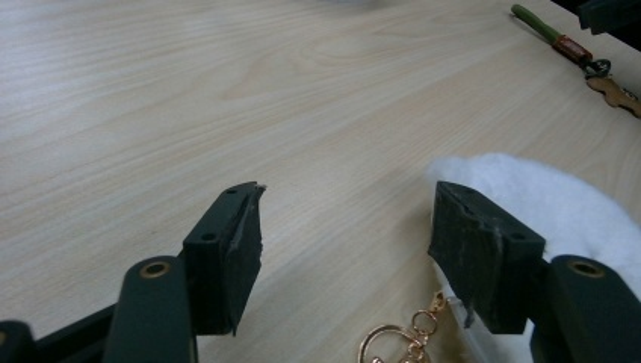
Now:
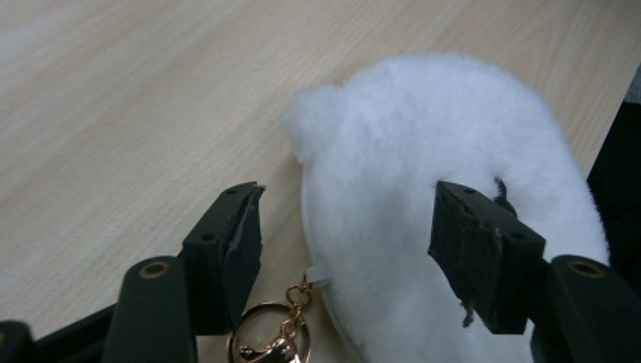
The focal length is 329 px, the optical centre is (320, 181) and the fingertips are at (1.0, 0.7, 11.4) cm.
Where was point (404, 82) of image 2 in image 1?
[508, 167]
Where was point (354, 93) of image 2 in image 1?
[475, 166]
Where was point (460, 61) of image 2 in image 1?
[543, 165]
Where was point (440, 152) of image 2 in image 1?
[540, 224]
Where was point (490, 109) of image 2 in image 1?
[575, 202]
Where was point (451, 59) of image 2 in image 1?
[536, 163]
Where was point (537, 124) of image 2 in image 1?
[619, 221]
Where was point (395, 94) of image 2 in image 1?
[504, 173]
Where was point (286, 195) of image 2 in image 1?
[408, 242]
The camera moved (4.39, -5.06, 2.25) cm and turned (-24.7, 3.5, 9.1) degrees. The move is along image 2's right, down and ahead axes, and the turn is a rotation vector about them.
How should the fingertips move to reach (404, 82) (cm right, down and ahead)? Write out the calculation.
Same point in image 1: (508, 167)
Lens distortion: small
With the camera's turn undone = (508, 167) rotated by (24.7, -3.5, -9.1) degrees = (489, -17)
Parallax in y = -17 − 82 = -99 px
Pixels from centre = -17 − 181 = -198 px
Depth = (focal length × move down − pixels from centre × move ahead) / parallax = (329 × (-5.06) − (-198) × 2.25) / (-99) = (-1664.74 − (-445.5)) / (-99) = -1219.24 / (-99) = 12.3 cm
Right of the camera = (x − centre x) × depth / focal length = (404 − 320) × 12.3 / 329 = 3.1 cm
Down from the camera = (y − centre y) × depth / focal length = (82 − 181) × 12.3 / 329 = -3.7 cm
From the fingertips = (right, down, depth) − fingertips = (3.1, -3.7, 12.3) − (1.0, 0.7, 11.4) = (2.1, -4.4, 0.9) cm
Between the fingers? no
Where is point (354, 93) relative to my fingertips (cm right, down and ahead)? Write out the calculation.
Same point in image 1: (475, 166)
Lens distortion: small
With the camera's turn undone = (475, 166) rotated by (24.7, -3.5, -9.1) degrees = (454, -13)
Parallax in y = -13 − 93 = -106 px
Pixels from centre = -13 − 181 = -194 px
Depth = (focal length × move down − pixels from centre × move ahead) / parallax = (329 × (-5.06) − (-194) × 2.25) / (-106) = (-1664.74 − (-436.5)) / (-106) = -1228.24 / (-106) = 11.6 cm
Right of the camera = (x − centre x) × depth / focal length = (354 − 320) × 11.6 / 329 = 1.2 cm
Down from the camera = (y − centre y) × depth / focal length = (93 − 181) × 11.6 / 329 = -3.1 cm
From the fingertips = (right, down, depth) − fingertips = (1.2, -3.1, 11.6) − (1.0, 0.7, 11.4) = (0.2, -3.8, 0.2) cm
Between the fingers? no
